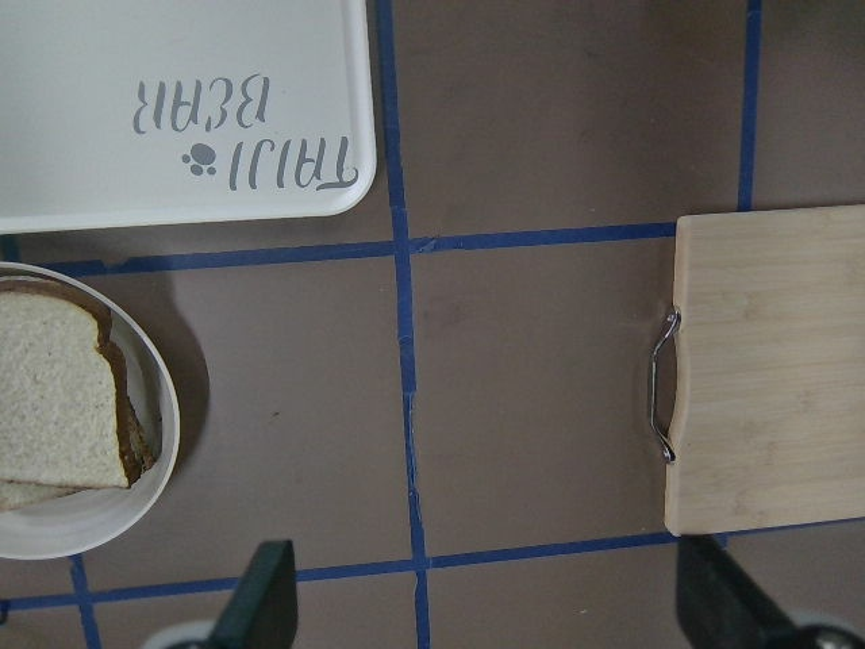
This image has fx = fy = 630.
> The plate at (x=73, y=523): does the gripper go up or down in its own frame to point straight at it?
Down
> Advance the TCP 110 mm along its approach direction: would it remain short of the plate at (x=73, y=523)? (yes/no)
Yes
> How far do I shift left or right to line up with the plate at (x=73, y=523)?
Left by 10.3 in
